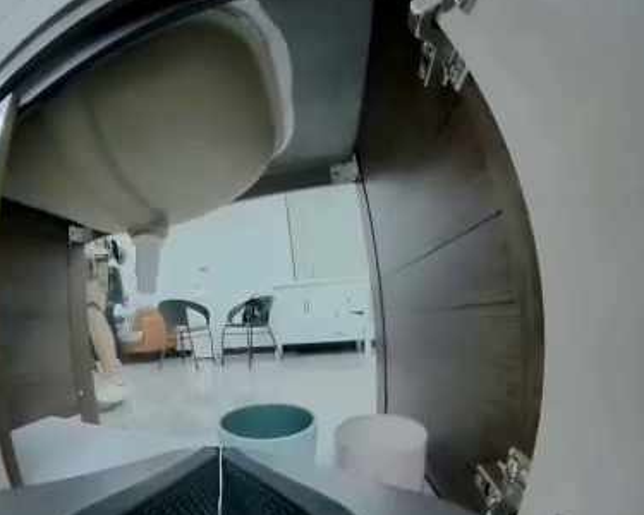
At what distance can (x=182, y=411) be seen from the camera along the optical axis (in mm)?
1066

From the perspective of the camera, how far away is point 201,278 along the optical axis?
295.3cm

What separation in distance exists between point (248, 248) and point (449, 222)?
324.0 cm

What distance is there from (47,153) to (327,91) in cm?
39.7

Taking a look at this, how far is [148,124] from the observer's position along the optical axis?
251 millimetres

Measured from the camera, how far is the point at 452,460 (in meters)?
0.204

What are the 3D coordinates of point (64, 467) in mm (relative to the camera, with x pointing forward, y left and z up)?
(169, 353, -297)

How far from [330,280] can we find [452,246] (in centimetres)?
253.3

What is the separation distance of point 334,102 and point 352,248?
310.7 centimetres

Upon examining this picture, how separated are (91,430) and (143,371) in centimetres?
217.8

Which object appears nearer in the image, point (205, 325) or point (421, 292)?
point (421, 292)

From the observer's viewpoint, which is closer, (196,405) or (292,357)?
(196,405)

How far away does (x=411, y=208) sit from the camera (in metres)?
0.322

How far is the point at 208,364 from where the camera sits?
2.246m

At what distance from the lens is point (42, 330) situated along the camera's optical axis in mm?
347

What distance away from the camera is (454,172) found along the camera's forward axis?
8.52 inches

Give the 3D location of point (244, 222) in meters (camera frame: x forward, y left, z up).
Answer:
(3.383, 0.984, 0.488)

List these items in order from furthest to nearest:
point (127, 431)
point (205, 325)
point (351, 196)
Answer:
point (351, 196) > point (205, 325) > point (127, 431)

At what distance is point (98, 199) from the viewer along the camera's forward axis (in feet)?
0.920

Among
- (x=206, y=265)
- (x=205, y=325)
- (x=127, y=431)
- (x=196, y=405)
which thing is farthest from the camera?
(x=206, y=265)

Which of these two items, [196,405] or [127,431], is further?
[196,405]

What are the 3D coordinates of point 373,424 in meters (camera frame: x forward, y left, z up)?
(0.214, -0.056, -0.146)

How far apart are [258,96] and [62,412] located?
0.770m
